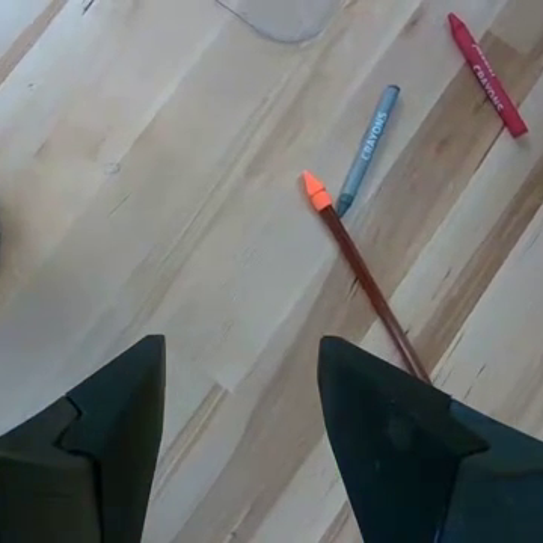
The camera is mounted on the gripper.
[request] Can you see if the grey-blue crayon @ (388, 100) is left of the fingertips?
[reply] No
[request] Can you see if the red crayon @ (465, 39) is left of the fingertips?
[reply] No
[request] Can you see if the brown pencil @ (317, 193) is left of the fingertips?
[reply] No
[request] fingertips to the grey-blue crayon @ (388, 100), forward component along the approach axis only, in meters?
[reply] 0.219
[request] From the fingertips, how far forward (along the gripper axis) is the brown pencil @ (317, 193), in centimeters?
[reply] 18.8
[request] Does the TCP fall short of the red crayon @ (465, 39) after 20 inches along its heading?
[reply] No
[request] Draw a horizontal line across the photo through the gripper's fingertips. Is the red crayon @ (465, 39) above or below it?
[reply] Above
